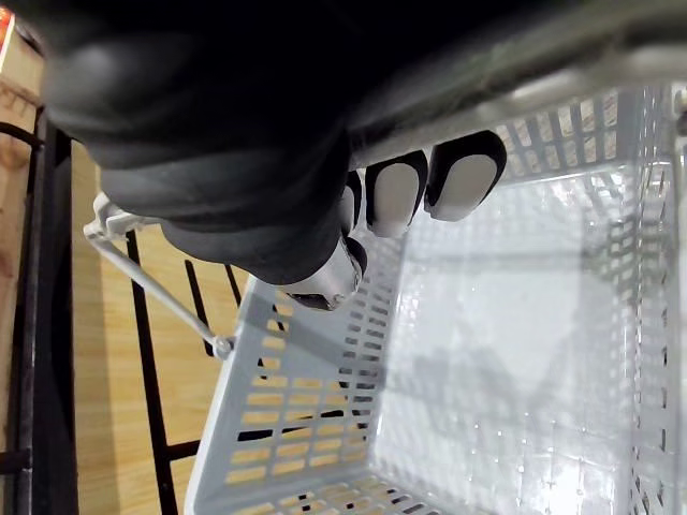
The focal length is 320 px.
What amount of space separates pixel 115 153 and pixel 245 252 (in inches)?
1.12

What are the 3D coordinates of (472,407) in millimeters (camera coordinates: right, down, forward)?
(123, 122, 287)

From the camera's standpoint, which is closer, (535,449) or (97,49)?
(97,49)

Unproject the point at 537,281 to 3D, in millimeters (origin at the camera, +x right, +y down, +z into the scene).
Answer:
(179, 10, 285)

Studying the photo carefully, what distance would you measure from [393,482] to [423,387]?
0.090m

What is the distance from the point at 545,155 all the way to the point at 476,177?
235 mm

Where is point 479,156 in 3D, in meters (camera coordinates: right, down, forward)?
(0.040, -0.031, 0.089)

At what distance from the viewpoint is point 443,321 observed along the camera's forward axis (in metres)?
0.325

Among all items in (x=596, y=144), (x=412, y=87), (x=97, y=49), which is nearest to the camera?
(x=97, y=49)

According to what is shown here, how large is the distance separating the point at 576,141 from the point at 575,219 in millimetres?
64

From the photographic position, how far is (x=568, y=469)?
23.7cm

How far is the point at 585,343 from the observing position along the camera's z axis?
0.254 metres

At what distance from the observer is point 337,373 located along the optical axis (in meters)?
0.306

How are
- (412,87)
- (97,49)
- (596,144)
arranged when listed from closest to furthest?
1. (97,49)
2. (412,87)
3. (596,144)

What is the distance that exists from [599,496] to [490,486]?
74 mm

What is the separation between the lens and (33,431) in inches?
12.64

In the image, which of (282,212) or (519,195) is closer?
(282,212)

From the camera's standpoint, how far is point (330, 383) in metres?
0.298

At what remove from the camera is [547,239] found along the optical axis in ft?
0.941

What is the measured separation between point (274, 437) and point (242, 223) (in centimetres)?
23.8

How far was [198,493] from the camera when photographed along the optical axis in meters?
0.211

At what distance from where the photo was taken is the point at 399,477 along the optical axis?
11.89 inches

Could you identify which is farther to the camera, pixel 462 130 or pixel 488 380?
pixel 488 380
